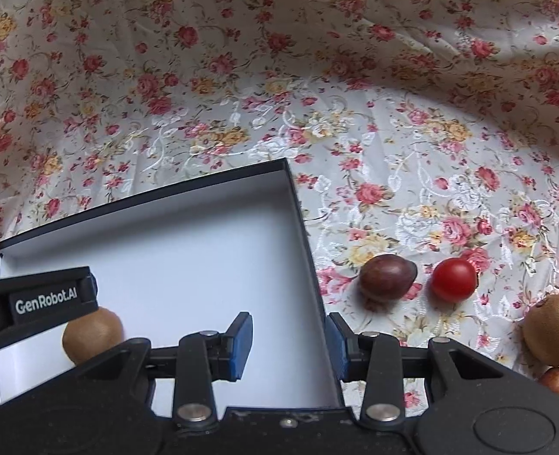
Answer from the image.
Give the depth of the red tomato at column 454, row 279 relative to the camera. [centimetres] 20.3 centimetres
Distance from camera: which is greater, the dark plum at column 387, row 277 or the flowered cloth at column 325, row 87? The flowered cloth
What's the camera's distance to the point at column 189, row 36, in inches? 12.2 inches
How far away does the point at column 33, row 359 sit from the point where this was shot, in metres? 0.228 metres
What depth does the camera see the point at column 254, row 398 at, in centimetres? 20.3 centimetres
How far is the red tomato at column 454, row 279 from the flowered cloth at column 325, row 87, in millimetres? 242 millimetres
